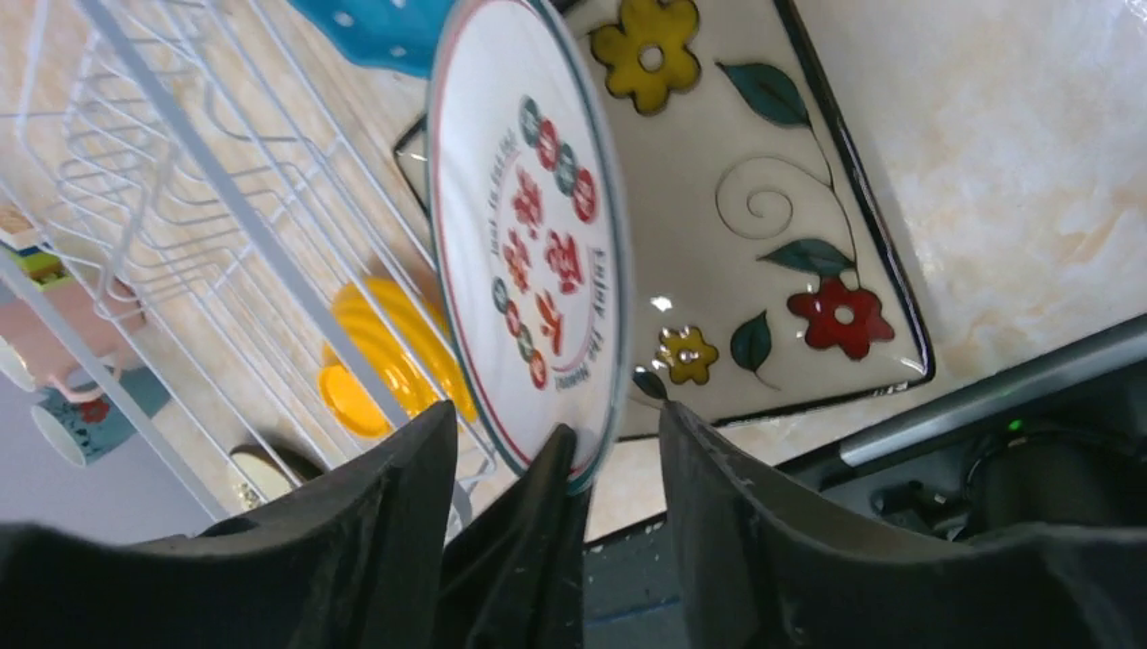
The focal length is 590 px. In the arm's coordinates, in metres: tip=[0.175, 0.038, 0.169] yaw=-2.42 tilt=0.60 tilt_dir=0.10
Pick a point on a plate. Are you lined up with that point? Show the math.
Plate: pixel (524, 181)
Spot straight below the gripper: (608, 354)
Offset right in the picture ≈ -0.050 m
Offset up in the picture ≈ 0.035 m
Picture right, in the arm's axes = (cos(yaw), sin(yaw)) = (cos(-2.42), sin(-2.42)) = (-0.751, -0.661)
Picture up, in the arm's axes = (-sin(yaw), cos(yaw)) = (0.661, -0.751)
Move = offset right × picture right + offset up × picture up = -0.050 × (-0.751, -0.661) + 0.035 × (0.661, -0.751) = (0.061, 0.007) m
New position = tip + move = (0.175, 0.038) + (0.061, 0.007) = (0.236, 0.045) m
Distance to move = √(0.061² + 0.007²) = 0.061 m
Lined up (within 0.02 m)? 0.061 ≥ 0.02, so no
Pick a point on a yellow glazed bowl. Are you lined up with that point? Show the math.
Yellow glazed bowl: pixel (348, 399)
Spot straight below the gripper: (608, 354)
Offset right in the picture ≈ -0.207 m
Offset up in the picture ≈ -0.134 m
Picture right, in the arm's axes = (cos(yaw), sin(yaw)) = (cos(-2.42), sin(-2.42)) = (-0.751, -0.661)
Picture up, in the arm's axes = (-sin(yaw), cos(yaw)) = (0.661, -0.751)
Move = offset right × picture right + offset up × picture up = -0.207 × (-0.751, -0.661) + (-0.134) × (0.661, -0.751) = (0.067, 0.237) m
New position = tip + move = (0.175, 0.038) + (0.067, 0.237) = (0.242, 0.275) m
Distance to move = √(0.067² + 0.237²) = 0.246 m
Lined up (within 0.02 m)? 0.246 ≥ 0.02, so no
